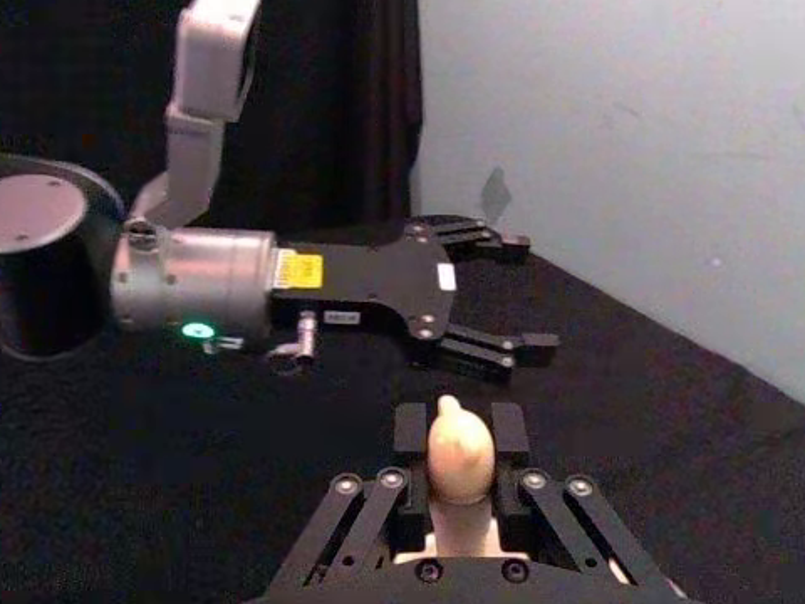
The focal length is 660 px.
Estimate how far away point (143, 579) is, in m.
0.324
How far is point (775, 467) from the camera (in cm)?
41.4
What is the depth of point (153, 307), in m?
0.325
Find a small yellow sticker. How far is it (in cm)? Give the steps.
Location: (299, 269)
Opposite edges: (277, 269), (322, 269)
Size in the image = 322 - 277 = 45 px
Physical size: about 2.4 cm
Depth = focal length * physical size / size in the image = 660 * 2.4 / 45 = 35.2 cm
